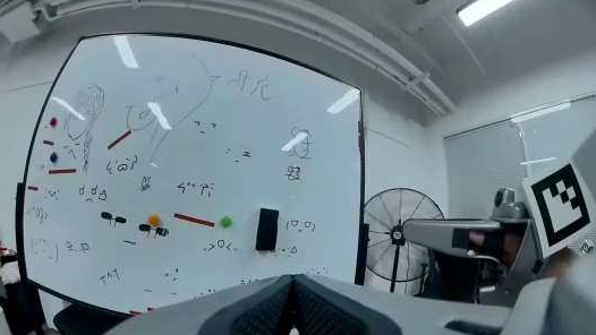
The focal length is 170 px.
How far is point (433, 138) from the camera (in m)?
2.142
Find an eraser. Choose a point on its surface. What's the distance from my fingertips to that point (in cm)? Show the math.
Where the fingertips would meet: at (301, 270), depth ≈ 11.0 cm
Eraser: at (266, 228), depth ≈ 44.2 cm
Forward = object depth - fingertip depth = 44.2 - 11.0 = 33.2 cm
Right of the fingertips ≈ -6.8 cm
Down from the fingertips ≈ 4.2 cm
Straight-line distance = √(forward² + right² + down²) = √(33.2² + (-6.8)² + 4.2²) = 34.1 cm
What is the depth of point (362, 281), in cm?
57.3
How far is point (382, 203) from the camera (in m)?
1.431
